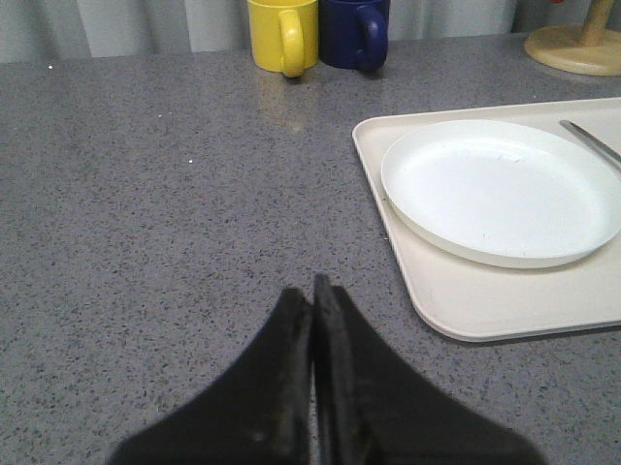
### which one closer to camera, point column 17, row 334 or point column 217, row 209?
Point column 17, row 334.

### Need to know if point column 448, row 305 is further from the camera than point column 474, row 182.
No.

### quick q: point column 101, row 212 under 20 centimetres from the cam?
No.

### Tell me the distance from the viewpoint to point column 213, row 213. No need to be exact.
39 centimetres.

